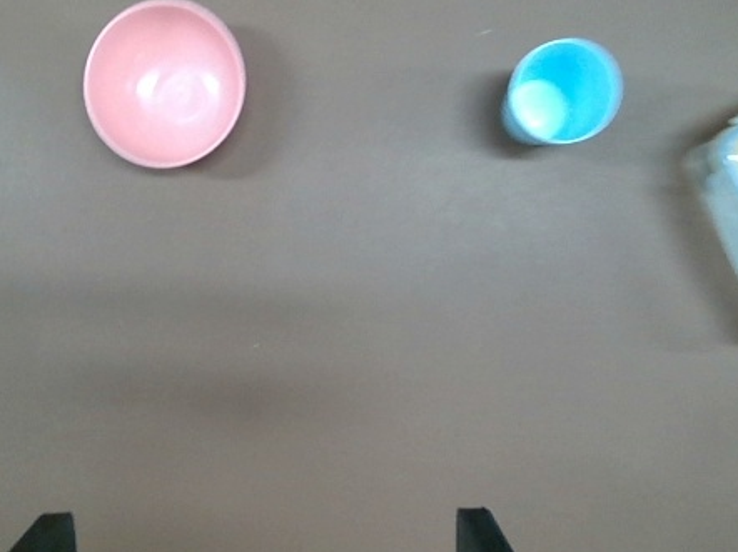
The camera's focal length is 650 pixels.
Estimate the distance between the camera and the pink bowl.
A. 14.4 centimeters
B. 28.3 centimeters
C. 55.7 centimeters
C. 55.7 centimeters
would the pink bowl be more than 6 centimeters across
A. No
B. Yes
B. Yes
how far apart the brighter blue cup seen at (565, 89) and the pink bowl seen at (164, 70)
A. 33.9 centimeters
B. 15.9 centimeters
A. 33.9 centimeters
